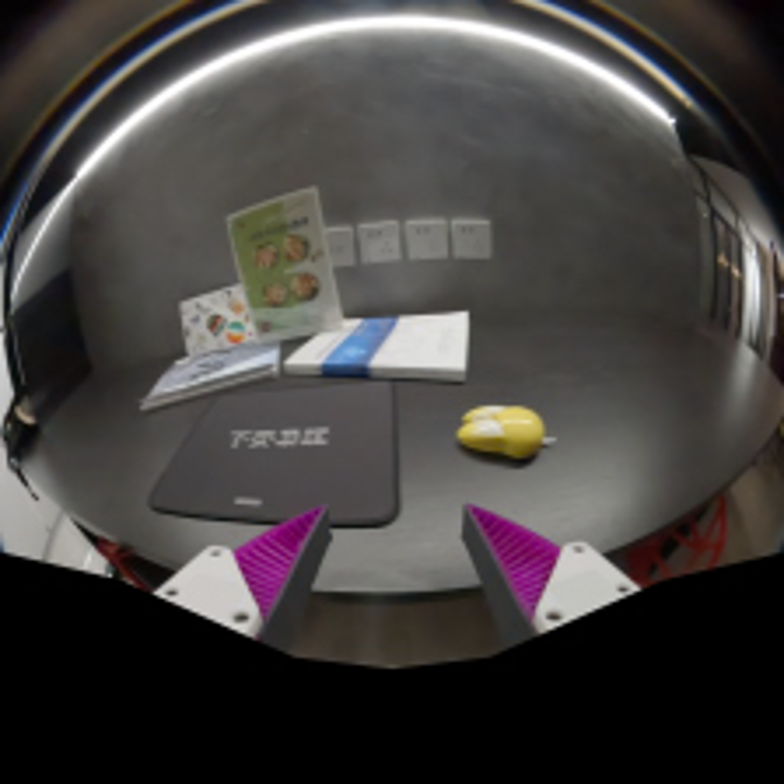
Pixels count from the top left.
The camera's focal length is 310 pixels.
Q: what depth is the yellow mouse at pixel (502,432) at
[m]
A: Around 0.292 metres.
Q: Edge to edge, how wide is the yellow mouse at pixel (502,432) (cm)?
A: Around 4.8 centimetres.
